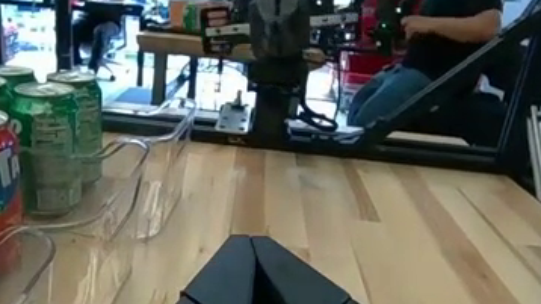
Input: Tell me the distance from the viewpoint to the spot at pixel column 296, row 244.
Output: About 17 inches
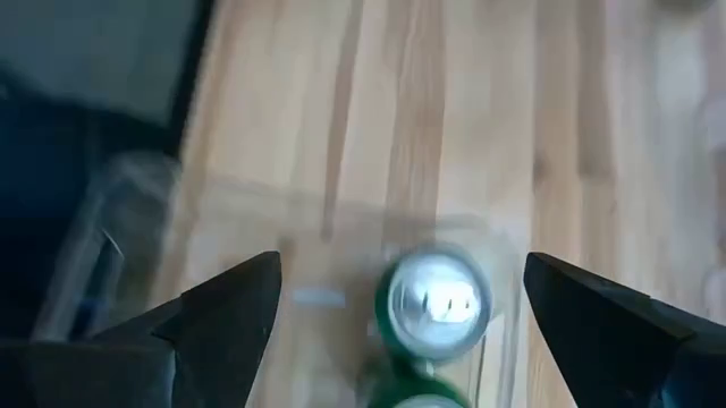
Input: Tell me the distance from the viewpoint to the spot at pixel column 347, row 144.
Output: About 13 inches
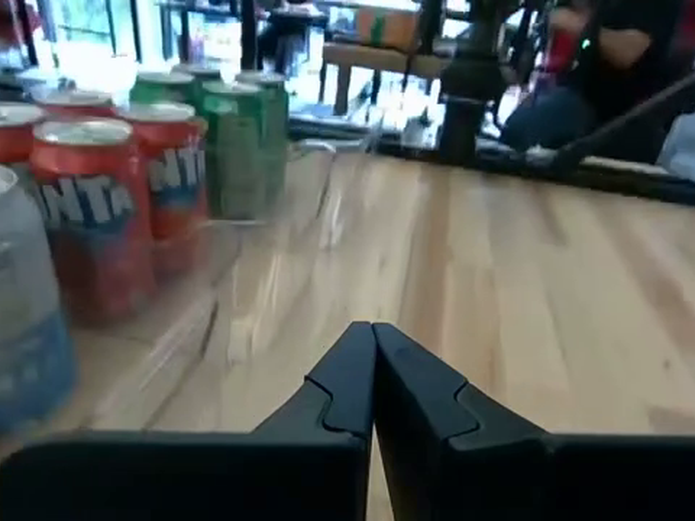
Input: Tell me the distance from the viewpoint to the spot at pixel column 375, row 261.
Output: About 17 inches
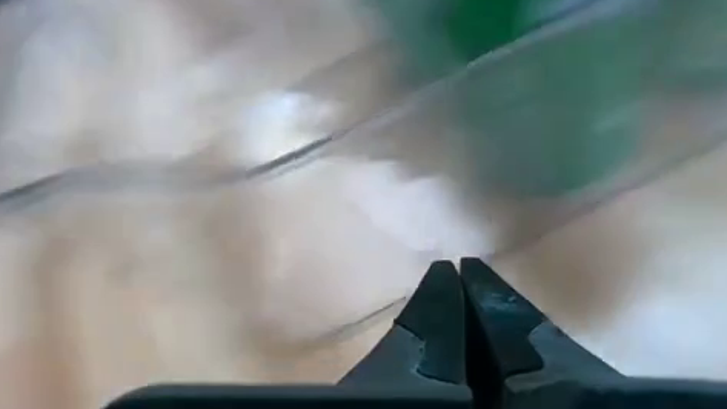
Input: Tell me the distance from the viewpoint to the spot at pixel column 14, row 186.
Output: About 12 inches
